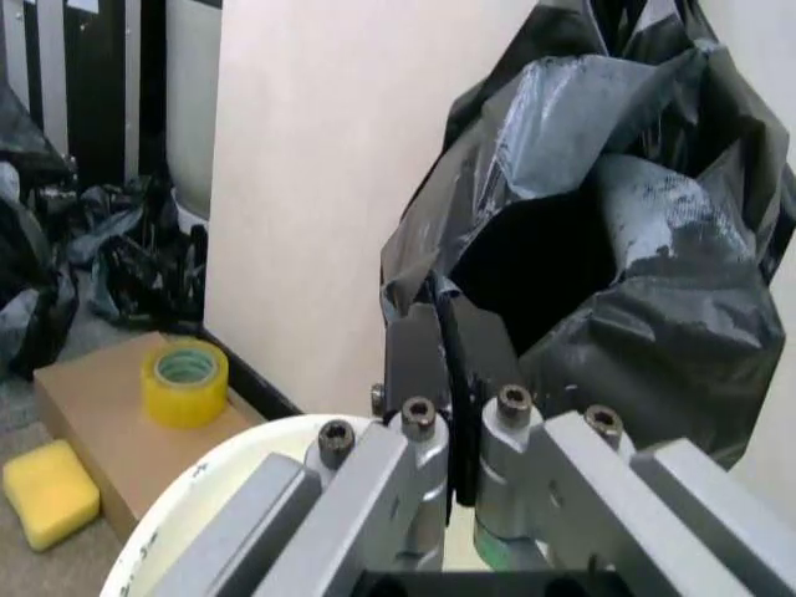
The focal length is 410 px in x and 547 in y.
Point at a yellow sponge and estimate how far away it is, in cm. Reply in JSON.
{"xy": [49, 490], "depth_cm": 48.7}
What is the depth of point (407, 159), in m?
0.519
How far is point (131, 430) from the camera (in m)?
0.554
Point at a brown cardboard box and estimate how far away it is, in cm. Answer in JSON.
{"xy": [106, 406], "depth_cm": 57.4}
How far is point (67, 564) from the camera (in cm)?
46.8
